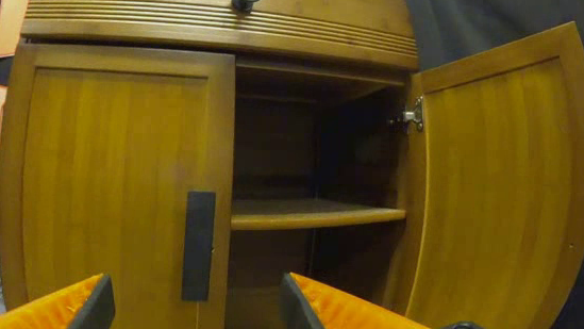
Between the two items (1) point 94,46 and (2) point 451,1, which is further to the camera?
(2) point 451,1

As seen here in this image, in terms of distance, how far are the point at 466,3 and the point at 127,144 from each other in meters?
1.324

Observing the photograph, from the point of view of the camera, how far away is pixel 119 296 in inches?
13.81

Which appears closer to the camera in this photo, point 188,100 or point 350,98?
point 188,100

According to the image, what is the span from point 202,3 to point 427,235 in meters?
0.463

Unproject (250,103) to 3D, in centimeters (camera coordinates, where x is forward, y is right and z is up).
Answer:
(75.6, -9.2, 15.5)

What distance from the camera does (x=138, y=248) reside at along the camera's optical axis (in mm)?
356

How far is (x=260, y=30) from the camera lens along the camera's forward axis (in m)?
0.397

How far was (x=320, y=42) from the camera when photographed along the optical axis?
16.74 inches

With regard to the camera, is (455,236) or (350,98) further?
(350,98)

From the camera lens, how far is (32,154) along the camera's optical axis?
29.8cm

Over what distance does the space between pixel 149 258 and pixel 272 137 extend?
1.578 feet

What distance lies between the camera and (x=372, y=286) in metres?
0.568

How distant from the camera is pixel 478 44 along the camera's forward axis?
1074mm

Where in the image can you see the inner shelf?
(314, 214)

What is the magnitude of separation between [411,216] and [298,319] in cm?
39.2

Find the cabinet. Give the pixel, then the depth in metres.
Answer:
(223,22), 0.380 metres

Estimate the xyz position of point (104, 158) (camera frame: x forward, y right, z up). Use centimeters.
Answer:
(33.5, -20.5, 0.3)

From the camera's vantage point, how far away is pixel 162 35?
35.0 cm
